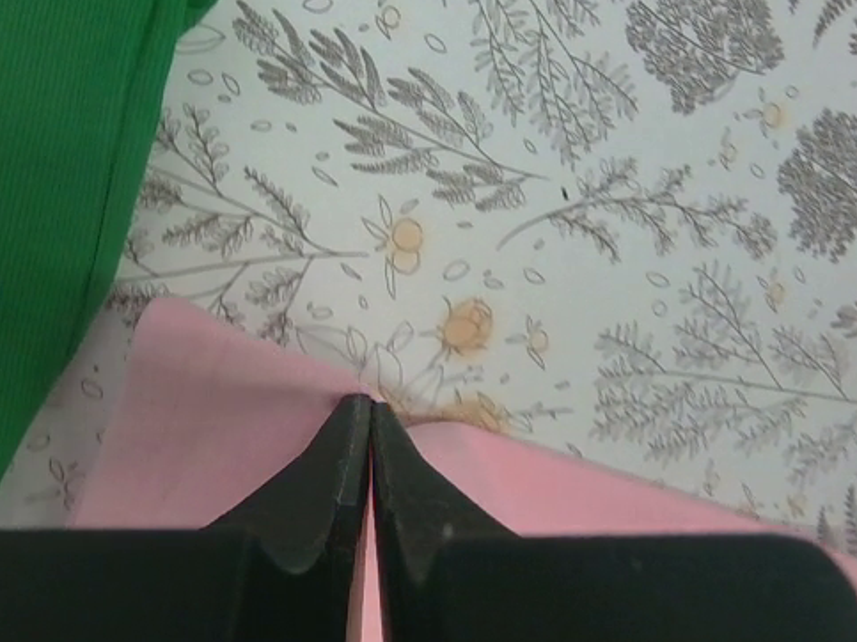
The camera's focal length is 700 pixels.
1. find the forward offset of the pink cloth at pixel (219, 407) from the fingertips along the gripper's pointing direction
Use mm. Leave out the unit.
34
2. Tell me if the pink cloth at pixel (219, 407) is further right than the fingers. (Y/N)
N
